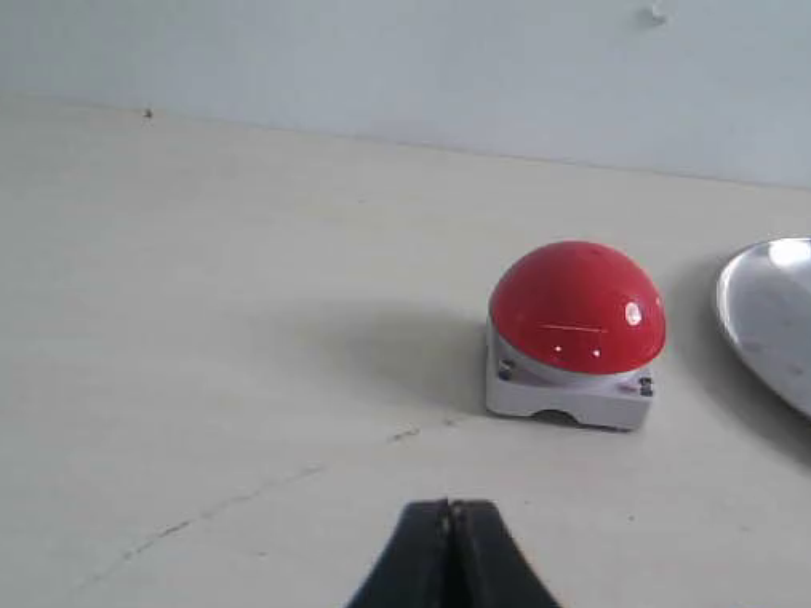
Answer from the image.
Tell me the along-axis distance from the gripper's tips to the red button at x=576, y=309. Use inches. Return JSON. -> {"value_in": 10.3}
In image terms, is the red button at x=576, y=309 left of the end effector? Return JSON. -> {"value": false}
